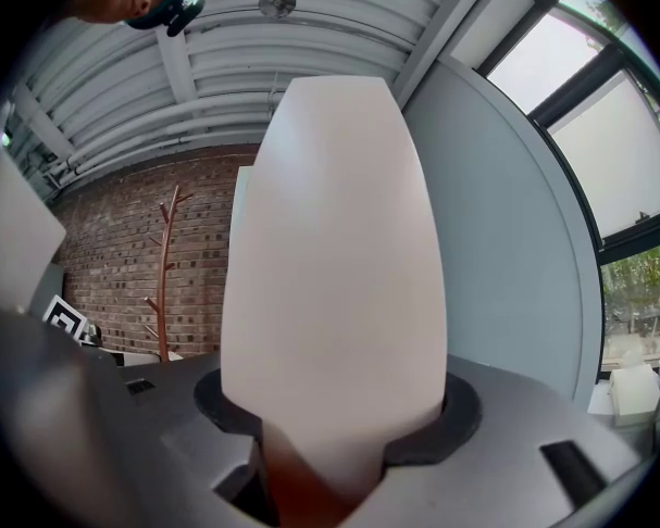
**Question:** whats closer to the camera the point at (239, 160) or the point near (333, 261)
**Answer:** the point near (333, 261)

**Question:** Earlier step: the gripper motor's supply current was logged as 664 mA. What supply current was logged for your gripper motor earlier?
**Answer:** The gripper motor's supply current was logged as 664 mA.

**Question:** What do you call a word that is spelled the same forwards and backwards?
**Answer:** A word that is spelled the same forwards and backwards is called a palindrome.

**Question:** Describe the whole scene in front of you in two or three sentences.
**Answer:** A large, smooth, pale tapered piece stands upright in the middle of the view, with grey and black gripper parts around its base. Behind it are a brick wall with a reddish-brown branching stand on the left and a pale blue-grey panel on the right. White beams and pipes run across the ceiling, and dark-framed windows let in daylight at the right.

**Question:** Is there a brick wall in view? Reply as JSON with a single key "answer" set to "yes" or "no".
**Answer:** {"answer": "yes"}

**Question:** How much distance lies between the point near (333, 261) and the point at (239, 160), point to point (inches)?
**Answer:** approximately 63.3 inches

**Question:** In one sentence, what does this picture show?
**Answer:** It shows a wide-angle view from a gripper, with a big pale tapered piece filling the centre of a room that has a brick wall, a white ceiling and tall windows.

